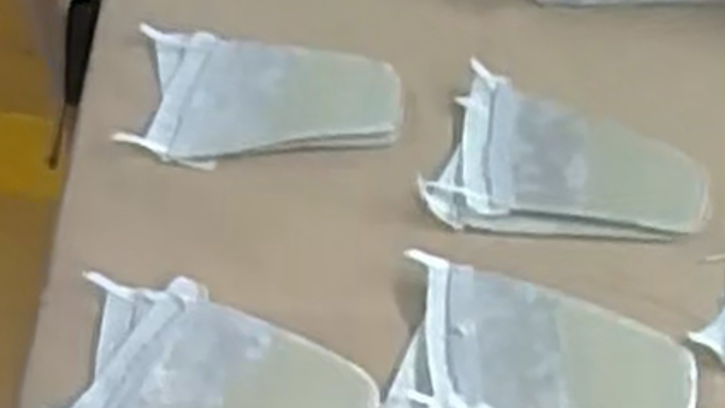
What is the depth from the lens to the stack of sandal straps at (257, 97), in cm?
50.6
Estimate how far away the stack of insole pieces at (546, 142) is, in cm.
48.8
